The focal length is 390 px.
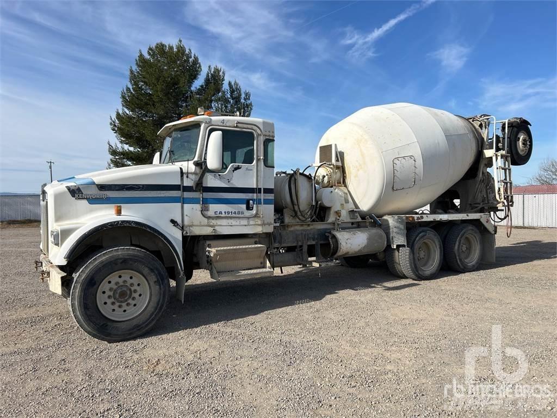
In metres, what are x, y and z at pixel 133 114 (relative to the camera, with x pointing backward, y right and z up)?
(-20.12, -7.48, 4.90)

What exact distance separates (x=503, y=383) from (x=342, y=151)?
573cm

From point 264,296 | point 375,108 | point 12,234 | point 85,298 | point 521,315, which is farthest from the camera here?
point 12,234

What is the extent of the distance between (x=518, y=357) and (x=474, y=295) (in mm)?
2929

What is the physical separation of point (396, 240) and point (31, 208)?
28.4m

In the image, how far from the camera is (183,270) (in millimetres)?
5684

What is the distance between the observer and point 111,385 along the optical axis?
367 cm

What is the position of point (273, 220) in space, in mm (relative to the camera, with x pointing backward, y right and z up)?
(-6645, -88, -190)

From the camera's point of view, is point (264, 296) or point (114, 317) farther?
point (264, 296)

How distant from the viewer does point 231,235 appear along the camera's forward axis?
639 cm

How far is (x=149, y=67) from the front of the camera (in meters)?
20.1

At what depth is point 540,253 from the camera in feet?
39.8

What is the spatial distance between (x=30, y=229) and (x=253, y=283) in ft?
67.9

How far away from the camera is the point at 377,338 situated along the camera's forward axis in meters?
4.78

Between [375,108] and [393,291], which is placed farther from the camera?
[375,108]

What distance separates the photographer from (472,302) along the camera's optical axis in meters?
6.42

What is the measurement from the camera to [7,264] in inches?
415

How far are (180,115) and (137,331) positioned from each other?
16.5 m

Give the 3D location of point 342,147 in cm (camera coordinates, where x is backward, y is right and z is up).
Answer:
(-849, 140, 134)

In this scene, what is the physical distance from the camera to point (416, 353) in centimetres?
430

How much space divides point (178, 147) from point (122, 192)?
1373 mm

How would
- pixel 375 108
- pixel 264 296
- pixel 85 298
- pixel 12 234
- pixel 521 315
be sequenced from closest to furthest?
pixel 85 298 → pixel 521 315 → pixel 264 296 → pixel 375 108 → pixel 12 234

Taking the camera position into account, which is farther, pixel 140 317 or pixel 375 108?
pixel 375 108
